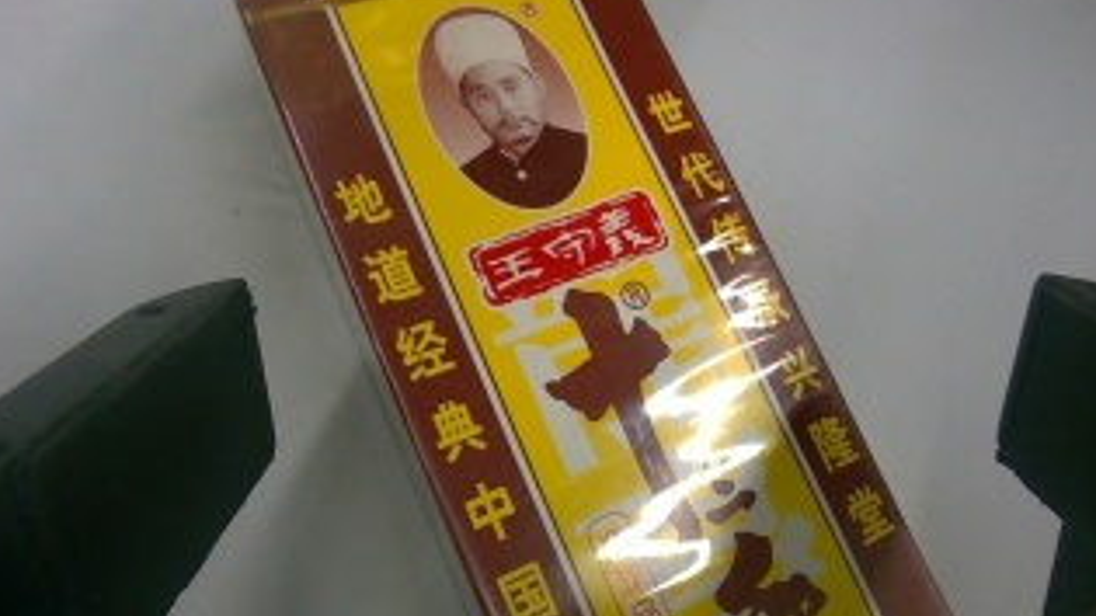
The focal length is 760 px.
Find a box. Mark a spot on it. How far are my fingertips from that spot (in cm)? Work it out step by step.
Where the fingertips would meet: pixel (621, 305), depth ≈ 10.8 cm
Box: pixel (697, 575), depth ≈ 9.6 cm
Ahead = object depth - fingertip depth = 9.6 - 10.8 = -1.2 cm
Right of the fingertips ≈ 0.9 cm
Down from the fingertips ≈ 3.5 cm
Straight-line distance = √(ahead² + right² + down²) = √((-1.2)² + 0.9² + 3.5²) = 3.8 cm
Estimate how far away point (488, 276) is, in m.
0.101
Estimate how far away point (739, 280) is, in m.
0.110
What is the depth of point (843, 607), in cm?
10.0
